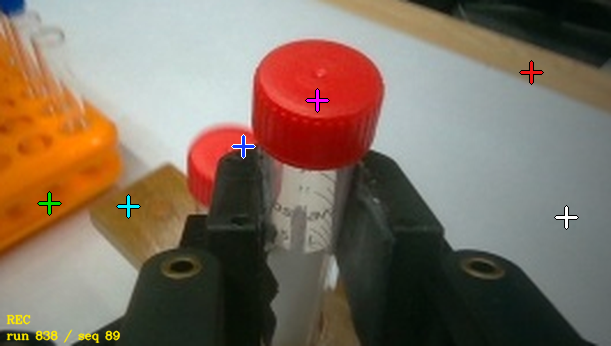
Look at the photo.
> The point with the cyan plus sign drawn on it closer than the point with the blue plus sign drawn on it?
No
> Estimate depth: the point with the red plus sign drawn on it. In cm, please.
44.7
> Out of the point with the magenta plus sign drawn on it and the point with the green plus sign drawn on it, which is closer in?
point with the magenta plus sign drawn on it
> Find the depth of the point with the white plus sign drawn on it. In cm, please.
29.7
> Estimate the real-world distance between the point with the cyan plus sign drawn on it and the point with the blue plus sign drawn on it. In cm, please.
6.7
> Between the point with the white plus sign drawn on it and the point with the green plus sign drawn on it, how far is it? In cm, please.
28.1
